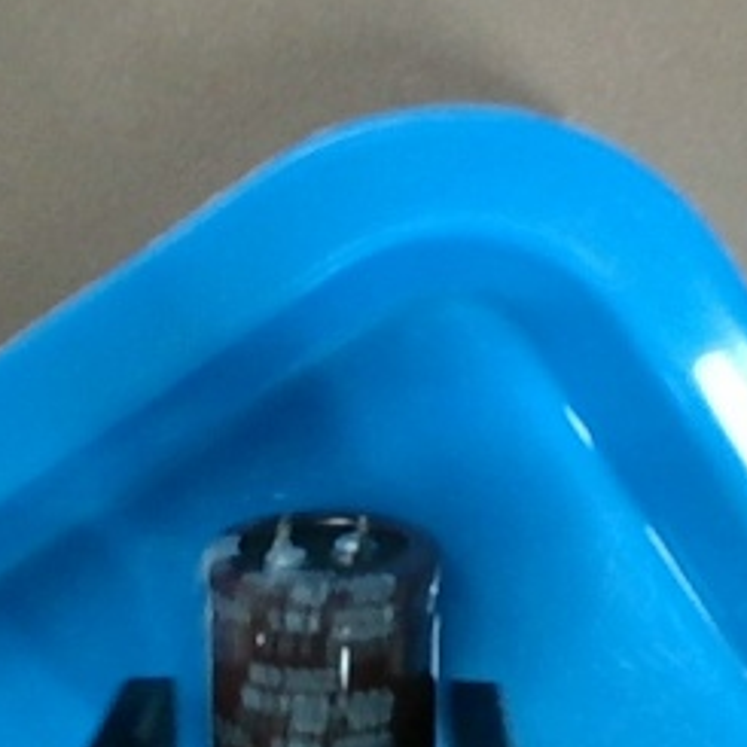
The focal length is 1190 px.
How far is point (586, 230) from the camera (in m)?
0.13
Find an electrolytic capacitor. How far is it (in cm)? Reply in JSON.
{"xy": [321, 596], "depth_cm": 12.3}
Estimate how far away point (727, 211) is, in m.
0.16
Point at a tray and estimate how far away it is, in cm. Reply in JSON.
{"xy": [449, 321], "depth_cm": 15.7}
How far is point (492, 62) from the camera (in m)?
0.16
